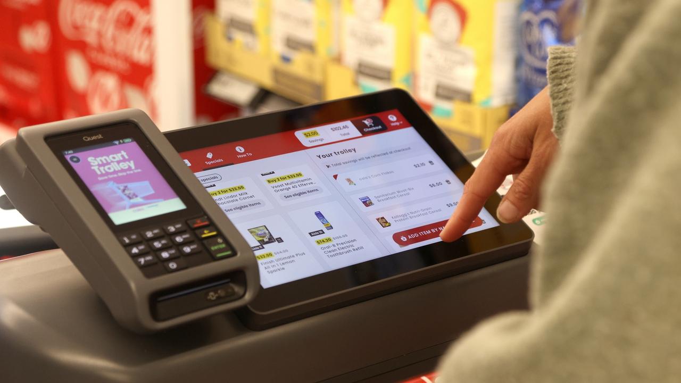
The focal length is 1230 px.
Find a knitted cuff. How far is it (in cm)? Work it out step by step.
Position in the image: (561, 84)
Endpoints: (558, 139), (562, 46)
Apparent size = sqrt((562 - 558)^2 + (139 - 46)^2) = 93 px
Actual size: about 6.6 cm
Depth = focal length * actual size / apparent size = 1230 * 6.6 / 93 = 87.3 cm
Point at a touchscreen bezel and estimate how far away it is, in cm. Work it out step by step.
Position in the image: (369, 266)
Endpoints: (167, 133), (519, 256)
Apparent size = sqrt((519 - 167)^2 + (256 - 133)^2) = 373 px
Actual size: about 30.5 cm
Depth = focal length * actual size / apparent size = 1230 * 30.5 / 373 = 100.6 cm
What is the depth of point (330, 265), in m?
0.938
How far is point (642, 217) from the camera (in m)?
0.602
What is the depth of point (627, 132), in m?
0.617
